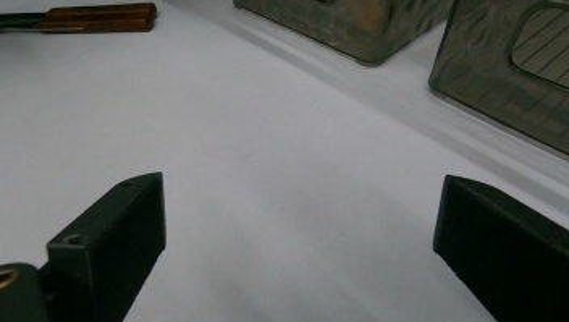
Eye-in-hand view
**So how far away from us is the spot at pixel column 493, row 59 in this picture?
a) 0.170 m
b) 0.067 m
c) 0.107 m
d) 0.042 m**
a

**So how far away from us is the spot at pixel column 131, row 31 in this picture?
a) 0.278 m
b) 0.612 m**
a

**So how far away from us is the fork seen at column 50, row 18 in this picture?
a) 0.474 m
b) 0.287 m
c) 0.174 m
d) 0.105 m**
b

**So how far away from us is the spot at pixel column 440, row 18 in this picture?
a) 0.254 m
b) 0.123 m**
a

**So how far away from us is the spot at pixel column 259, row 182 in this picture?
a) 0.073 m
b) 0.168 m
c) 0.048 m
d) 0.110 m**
b

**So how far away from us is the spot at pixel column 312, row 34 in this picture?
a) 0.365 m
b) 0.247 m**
b

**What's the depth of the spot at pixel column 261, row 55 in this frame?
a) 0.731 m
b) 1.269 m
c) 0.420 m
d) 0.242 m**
d

